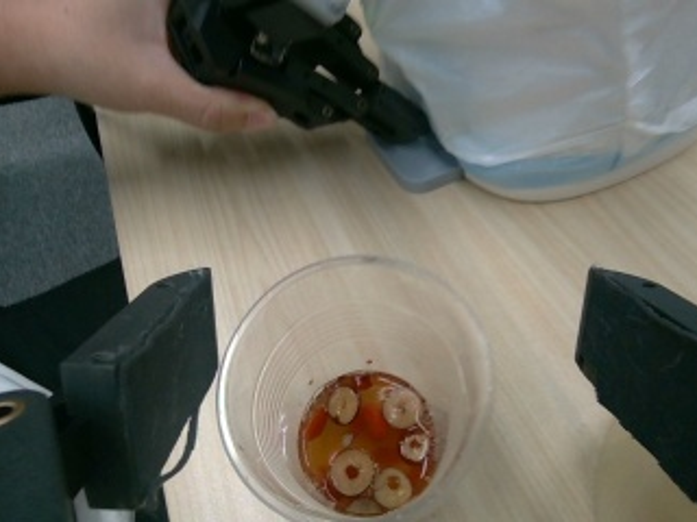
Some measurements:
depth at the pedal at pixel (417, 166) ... 27.2 centimeters
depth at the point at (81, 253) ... 106.8 centimeters
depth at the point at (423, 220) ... 26.3 centimeters
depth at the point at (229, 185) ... 28.7 centimeters
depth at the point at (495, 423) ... 19.9 centimeters
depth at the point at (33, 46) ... 20.9 centimeters
